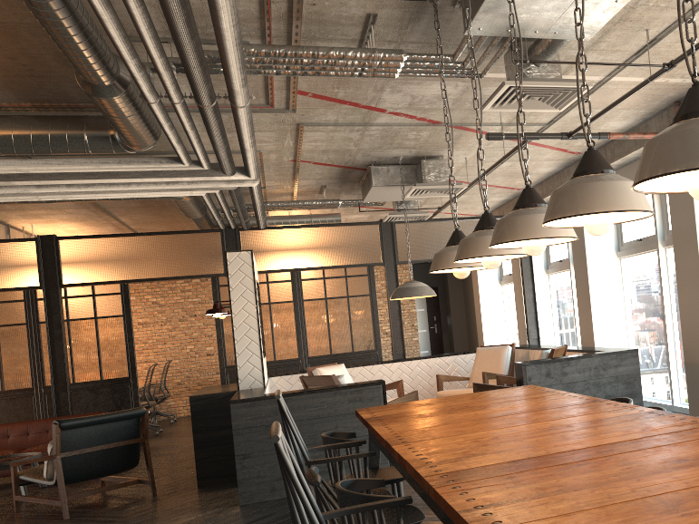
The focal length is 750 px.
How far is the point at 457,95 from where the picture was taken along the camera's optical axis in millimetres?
6288

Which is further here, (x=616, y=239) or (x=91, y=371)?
(x=91, y=371)

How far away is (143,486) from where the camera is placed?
7.99 meters

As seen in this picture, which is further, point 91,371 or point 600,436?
point 91,371

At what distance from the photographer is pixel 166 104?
6415 millimetres

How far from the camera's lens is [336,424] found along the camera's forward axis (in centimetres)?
644

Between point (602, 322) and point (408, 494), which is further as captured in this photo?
point (602, 322)

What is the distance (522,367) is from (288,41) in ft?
10.8

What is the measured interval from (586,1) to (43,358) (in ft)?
31.1

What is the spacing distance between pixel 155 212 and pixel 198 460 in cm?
483

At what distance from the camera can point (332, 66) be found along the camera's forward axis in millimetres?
4864

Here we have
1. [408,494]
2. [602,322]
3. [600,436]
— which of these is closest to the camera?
[600,436]

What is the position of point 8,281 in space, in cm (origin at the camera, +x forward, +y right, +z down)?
(1049, -377, 26)

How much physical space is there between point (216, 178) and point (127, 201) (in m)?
3.56

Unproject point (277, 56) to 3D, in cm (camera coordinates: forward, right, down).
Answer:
(470, -37, -116)

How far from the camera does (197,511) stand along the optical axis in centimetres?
638

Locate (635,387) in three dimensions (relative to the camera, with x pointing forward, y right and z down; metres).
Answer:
(6.66, 2.60, 1.18)

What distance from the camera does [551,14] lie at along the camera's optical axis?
13.1 feet

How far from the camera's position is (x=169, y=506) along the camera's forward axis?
679cm

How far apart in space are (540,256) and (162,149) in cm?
611

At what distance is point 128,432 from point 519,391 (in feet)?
13.2

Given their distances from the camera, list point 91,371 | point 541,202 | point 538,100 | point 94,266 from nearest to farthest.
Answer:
point 541,202 → point 538,100 → point 94,266 → point 91,371

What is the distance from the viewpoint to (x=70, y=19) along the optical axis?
159 inches
